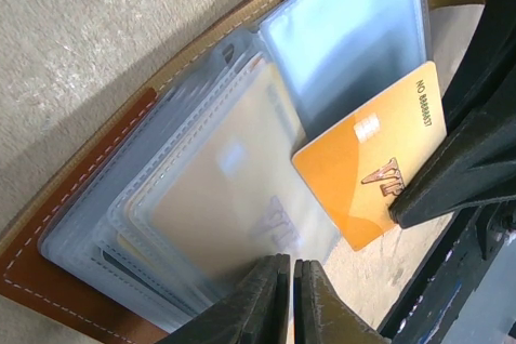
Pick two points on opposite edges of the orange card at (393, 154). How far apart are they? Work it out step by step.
Real size ≈ 5.3 cm
Endpoints: (322, 206), (443, 119)
Size in pixels = √((443 - 322)² + (206 - 119)²) = 149 px
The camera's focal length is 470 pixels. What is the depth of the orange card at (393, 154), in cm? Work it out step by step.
Depth = focal length · real size / size in pixels = 470 · 5.3 / 149 = 16.7 cm
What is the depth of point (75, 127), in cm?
10.7
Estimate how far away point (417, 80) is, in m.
0.143
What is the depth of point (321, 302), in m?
0.102
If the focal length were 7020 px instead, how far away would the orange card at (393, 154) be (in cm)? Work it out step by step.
Depth = focal length · real size / size in pixels = 7020 · 5.3 / 149 = 249.7 cm
